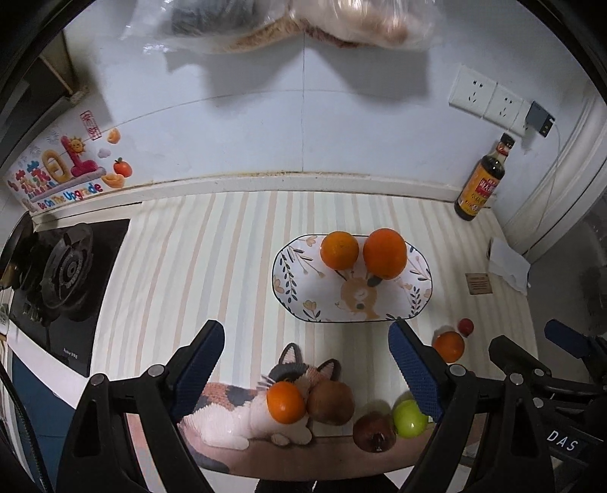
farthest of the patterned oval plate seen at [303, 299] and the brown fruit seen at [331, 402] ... patterned oval plate
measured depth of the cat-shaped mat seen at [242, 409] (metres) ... 0.290
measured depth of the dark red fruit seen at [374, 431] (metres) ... 0.228
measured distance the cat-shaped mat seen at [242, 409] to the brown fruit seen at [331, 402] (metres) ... 0.140
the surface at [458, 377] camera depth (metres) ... 0.063
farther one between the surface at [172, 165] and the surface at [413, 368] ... surface at [172, 165]
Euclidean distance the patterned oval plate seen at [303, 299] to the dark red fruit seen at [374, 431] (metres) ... 0.231
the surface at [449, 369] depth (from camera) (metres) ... 0.069
